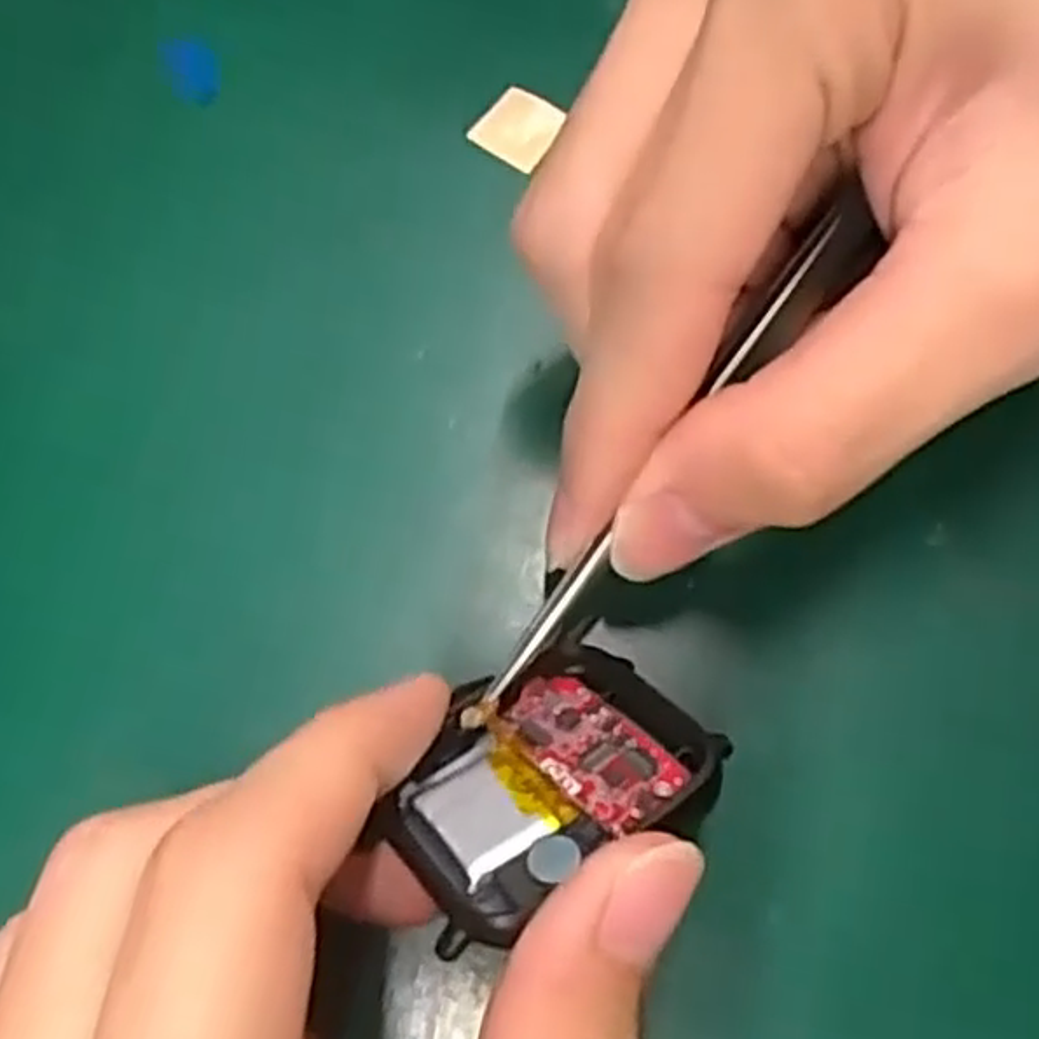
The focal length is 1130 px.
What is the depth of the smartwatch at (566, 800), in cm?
16.4
